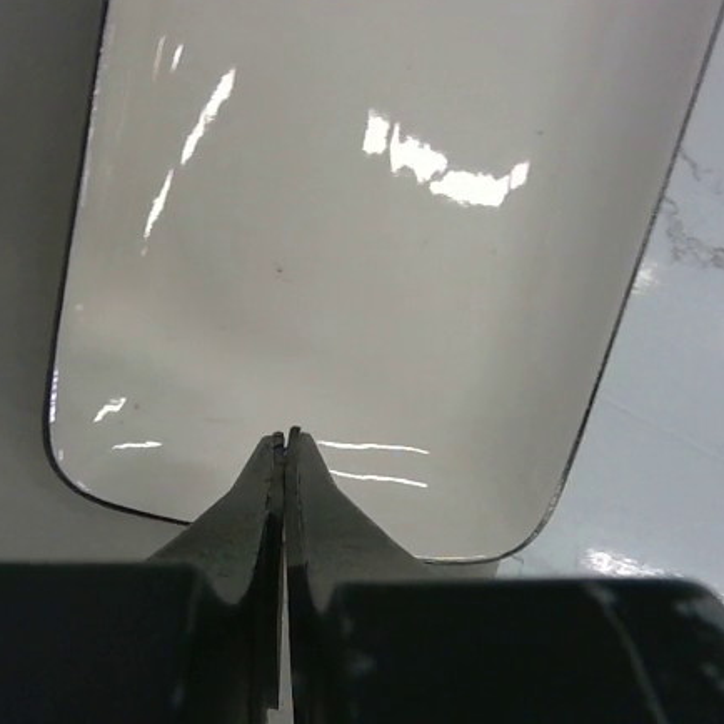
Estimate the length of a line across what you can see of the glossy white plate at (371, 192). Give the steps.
Actual span ≈ 17.3 cm
Opposite edges: (84, 186), (633, 268)
Span in pixels = √((633 − 84)² + (268 − 186)²) = 555 px
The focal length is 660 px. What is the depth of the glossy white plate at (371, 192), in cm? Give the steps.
Depth = focal length × actual span ÷ span in pixels = 660 × 17.3 ÷ 555 = 20.6 cm
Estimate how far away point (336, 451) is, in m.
0.21
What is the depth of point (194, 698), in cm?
4.0
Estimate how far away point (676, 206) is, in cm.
21.6
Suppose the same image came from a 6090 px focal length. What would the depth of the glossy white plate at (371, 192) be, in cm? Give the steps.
Depth = focal length × actual span ÷ span in pixels = 6090 × 17.3 ÷ 555 = 189.8 cm
